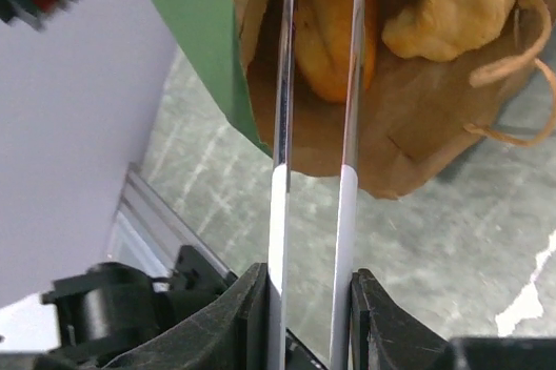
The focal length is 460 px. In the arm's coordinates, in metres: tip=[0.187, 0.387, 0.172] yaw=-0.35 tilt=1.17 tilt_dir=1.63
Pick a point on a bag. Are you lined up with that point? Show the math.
Bag: pixel (433, 102)
Spot straight below the gripper: (515, 280)
Gap right in the image: about -0.031 m
Gap up in the image: about 0.108 m
Image right, in the arm's axes = (cos(yaw), sin(yaw)) = (cos(-0.35), sin(-0.35)) = (0.939, -0.343)
Image up, in the arm's axes = (-sin(yaw), cos(yaw)) = (0.343, 0.939)
Move = gap right * image right + gap up * image up = -0.031 * (0.939, -0.343) + 0.108 * (0.343, 0.939) = (0.008, 0.112) m
Target = tip + move = (0.187, 0.387) + (0.008, 0.112) = (0.195, 0.499) m
Length of the move = sqrt(0.008^2 + 0.112^2) = 0.112 m
Lined up (within 0.02 m)? 0.112 >= 0.02, so no
